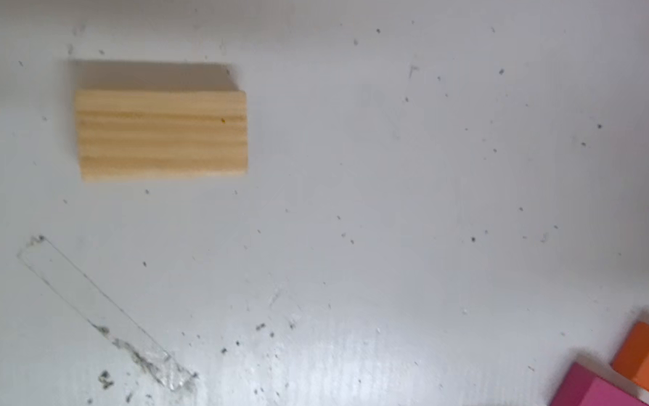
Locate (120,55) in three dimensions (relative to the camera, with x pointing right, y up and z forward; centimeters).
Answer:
(-7.6, 5.1, 17.5)

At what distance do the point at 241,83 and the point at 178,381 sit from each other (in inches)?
4.75

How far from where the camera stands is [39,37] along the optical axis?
0.542 feet

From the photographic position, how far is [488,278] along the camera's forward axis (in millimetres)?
246

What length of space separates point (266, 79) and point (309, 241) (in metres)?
0.07

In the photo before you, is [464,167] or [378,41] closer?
[378,41]

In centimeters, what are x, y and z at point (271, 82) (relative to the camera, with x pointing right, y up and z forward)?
(-2.2, 4.5, 19.4)

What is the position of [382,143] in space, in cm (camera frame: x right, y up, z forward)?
(2.4, 2.4, 21.4)

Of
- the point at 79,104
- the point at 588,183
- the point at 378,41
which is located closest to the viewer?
the point at 79,104

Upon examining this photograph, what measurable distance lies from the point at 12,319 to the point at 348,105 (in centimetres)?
15.6

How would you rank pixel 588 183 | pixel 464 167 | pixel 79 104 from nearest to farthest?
pixel 79 104
pixel 464 167
pixel 588 183

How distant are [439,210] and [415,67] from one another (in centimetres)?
6.2

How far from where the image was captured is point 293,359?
218 millimetres

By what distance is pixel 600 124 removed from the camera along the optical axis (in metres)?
0.25

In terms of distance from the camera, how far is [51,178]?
0.17 metres

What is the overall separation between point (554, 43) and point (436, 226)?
9.5cm

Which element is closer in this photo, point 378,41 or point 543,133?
point 378,41

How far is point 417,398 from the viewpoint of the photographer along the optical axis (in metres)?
0.24

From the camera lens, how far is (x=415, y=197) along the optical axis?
225 millimetres

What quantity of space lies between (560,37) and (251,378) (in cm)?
20.3

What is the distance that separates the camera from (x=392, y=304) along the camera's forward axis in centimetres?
23.0

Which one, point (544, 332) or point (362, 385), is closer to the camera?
point (362, 385)

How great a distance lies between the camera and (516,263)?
0.25m
